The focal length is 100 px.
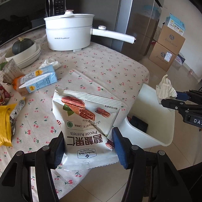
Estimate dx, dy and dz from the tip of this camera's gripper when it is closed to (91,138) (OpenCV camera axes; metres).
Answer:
(0.004, 0.000, -0.032)

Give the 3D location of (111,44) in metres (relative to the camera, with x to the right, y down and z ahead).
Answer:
(0.074, -0.364, 0.541)

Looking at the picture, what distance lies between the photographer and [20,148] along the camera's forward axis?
0.441 feet

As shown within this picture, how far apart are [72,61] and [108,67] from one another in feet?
0.440

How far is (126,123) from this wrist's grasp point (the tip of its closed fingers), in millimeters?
175

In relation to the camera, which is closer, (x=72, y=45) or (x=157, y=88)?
(x=157, y=88)

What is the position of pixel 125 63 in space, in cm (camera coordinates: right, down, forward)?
(10.1, -15.2, 36.2)

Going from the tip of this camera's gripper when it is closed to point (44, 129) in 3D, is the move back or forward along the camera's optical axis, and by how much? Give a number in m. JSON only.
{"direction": "forward", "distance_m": 0.046}

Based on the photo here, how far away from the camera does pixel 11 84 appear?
205 mm

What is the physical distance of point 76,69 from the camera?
297 millimetres

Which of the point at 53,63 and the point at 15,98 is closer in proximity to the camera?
the point at 15,98

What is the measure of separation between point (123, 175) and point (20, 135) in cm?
50.4

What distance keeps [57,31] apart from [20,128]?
366mm

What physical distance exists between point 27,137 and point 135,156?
0.710 ft

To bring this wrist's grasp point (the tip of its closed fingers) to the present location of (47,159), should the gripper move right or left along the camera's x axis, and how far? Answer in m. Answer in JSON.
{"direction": "left", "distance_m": 0.028}

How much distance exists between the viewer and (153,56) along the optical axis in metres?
1.132

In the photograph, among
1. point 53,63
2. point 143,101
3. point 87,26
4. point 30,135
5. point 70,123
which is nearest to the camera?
point 70,123

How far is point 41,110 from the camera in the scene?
19.8 cm

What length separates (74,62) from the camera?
1.064 feet

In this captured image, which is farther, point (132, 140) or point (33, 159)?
point (132, 140)

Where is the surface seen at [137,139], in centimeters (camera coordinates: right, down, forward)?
(13.6, 13.6, 30.5)

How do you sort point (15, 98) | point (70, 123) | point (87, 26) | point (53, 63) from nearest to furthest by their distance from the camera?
point (70, 123)
point (15, 98)
point (53, 63)
point (87, 26)

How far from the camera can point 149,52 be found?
1271 millimetres

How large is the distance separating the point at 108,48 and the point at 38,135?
0.482 meters

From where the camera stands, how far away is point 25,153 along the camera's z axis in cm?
5.6

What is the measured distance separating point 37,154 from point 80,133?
50 millimetres

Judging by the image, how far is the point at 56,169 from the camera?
130 millimetres
